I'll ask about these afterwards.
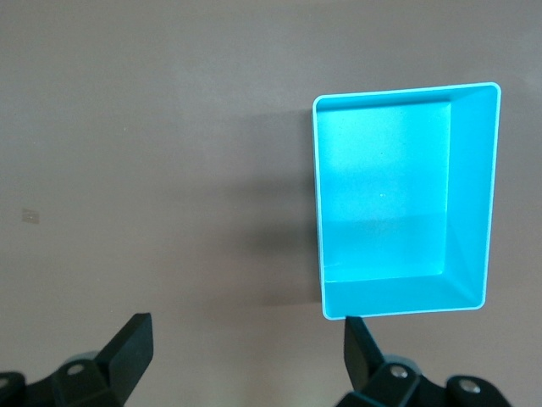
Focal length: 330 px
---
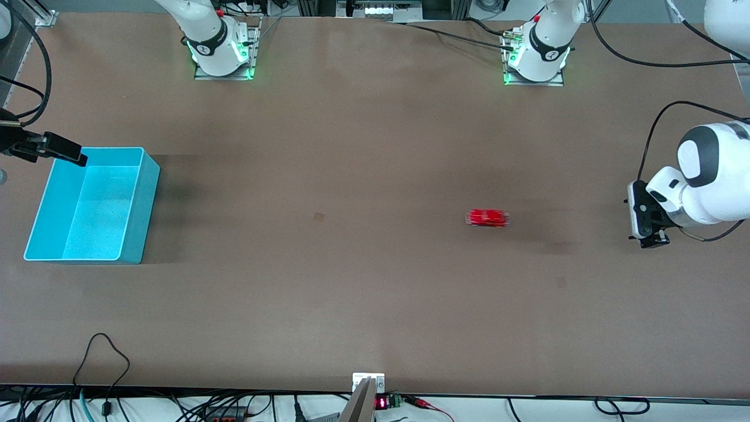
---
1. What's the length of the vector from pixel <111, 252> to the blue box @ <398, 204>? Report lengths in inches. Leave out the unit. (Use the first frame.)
20
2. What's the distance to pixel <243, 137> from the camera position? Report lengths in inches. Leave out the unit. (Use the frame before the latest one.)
21
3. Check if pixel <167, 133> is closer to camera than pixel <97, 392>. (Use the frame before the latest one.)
No
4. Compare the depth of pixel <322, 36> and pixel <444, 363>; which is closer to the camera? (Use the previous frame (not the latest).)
pixel <322, 36>
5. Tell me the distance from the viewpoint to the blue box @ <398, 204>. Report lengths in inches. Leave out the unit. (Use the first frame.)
22
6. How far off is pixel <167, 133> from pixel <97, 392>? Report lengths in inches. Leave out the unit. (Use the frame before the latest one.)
19
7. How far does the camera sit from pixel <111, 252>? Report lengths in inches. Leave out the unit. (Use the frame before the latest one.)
22
